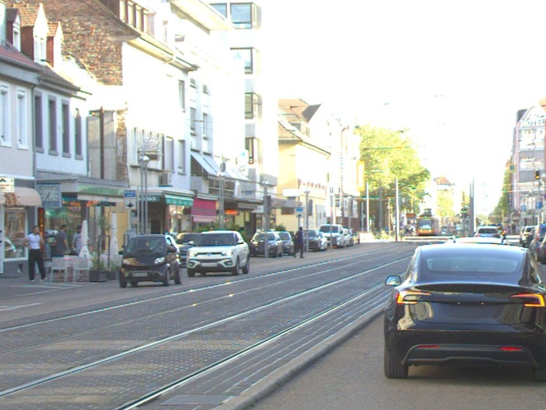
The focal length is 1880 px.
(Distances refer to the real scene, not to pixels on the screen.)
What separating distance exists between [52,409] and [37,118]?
53146 millimetres

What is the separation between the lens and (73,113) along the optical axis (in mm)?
73854

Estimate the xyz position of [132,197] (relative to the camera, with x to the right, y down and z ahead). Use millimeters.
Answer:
(-5689, -311, 76676)

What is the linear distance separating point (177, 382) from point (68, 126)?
181ft

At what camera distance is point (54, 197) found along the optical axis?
68.5 meters

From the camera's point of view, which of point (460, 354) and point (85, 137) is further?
point (85, 137)

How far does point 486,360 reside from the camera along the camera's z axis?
61.1ft

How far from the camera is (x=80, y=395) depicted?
57.9 feet

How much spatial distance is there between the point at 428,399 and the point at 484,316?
115 cm

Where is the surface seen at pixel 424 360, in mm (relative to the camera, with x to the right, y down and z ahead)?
(1524, 1550, 18881)

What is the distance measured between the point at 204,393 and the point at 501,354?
3.08m

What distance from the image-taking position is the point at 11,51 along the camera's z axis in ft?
211

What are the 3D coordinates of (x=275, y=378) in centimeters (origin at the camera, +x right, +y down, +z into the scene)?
(2, 178, 1952)

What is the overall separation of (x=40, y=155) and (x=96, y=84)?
35.8 feet

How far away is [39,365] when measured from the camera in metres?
21.5

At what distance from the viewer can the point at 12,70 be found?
6408 cm

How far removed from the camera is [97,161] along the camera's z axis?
256 ft

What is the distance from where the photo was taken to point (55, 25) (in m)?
74.6

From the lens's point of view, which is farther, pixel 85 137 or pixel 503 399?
pixel 85 137

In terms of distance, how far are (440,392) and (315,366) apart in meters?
2.73
